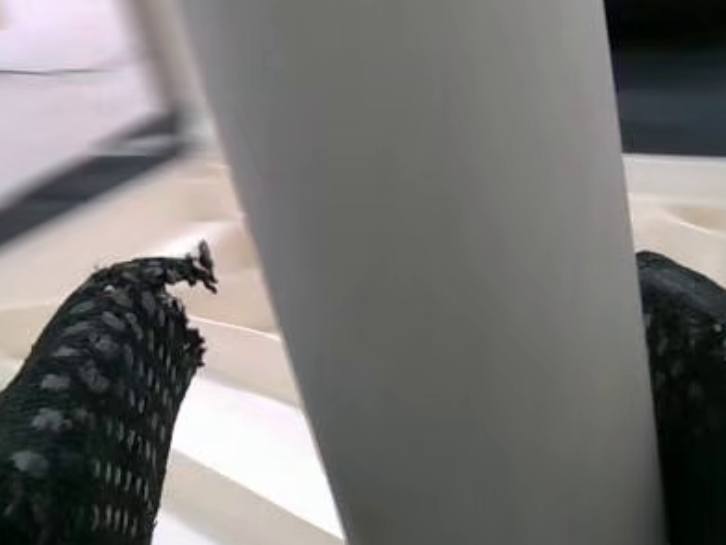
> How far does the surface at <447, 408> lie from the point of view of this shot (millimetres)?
65
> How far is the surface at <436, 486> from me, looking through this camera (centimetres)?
6.8
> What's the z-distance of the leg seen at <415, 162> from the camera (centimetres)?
5.7
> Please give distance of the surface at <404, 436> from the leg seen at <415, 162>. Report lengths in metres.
0.025
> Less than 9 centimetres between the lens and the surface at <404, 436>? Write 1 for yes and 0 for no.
1
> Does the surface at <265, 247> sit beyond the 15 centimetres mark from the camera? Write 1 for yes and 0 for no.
0
